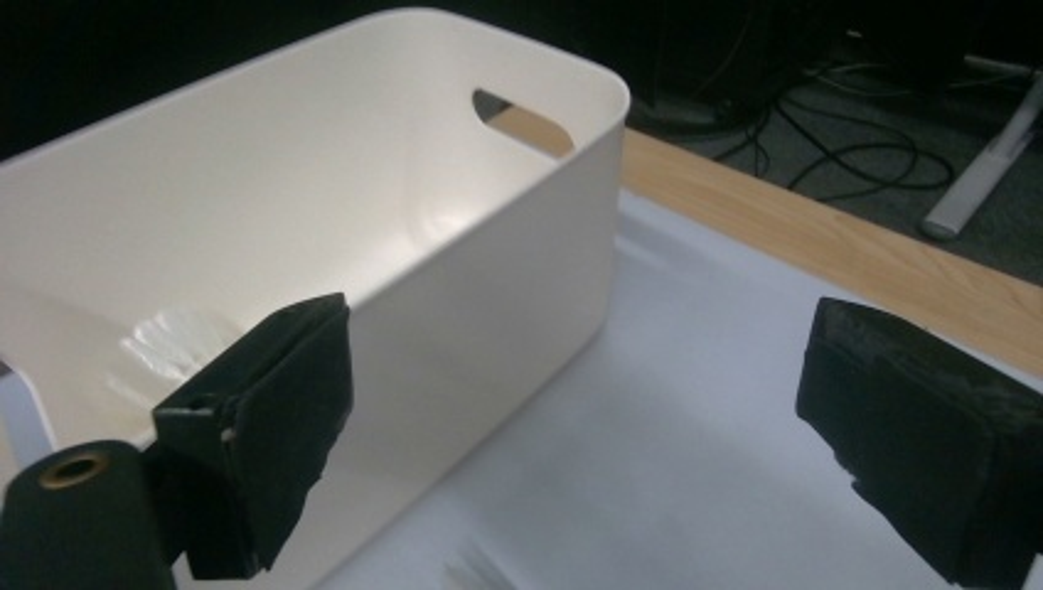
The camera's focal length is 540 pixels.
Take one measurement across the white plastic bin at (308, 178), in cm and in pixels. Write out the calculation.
Actual size ~ 23.1 cm
Edge pixels: (249, 65), (422, 491)
Size in pixels = sqrt((422 - 249)**2 + (491 - 65)**2) = 460 px
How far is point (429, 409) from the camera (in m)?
0.217
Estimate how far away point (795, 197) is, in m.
0.417
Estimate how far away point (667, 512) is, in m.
0.248
